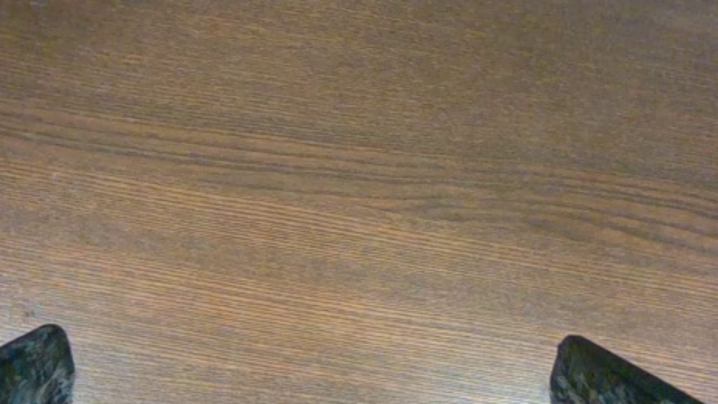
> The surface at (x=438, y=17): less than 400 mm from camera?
yes
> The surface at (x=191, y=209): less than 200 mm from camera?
no
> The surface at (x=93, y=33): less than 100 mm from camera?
no
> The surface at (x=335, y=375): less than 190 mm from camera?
no
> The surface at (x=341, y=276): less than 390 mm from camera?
yes
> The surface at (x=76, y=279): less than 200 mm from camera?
no
